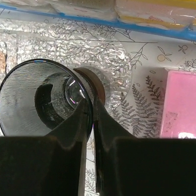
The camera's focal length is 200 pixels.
**Question:** I need to know whether the tray located at (33, 41) is less than 10 in from the hand's fingertips.
**Answer:** yes

**Question:** I need to know whether the dark cup located at (28, 101) is less than 4 in from the hand's fingertips.
**Answer:** yes

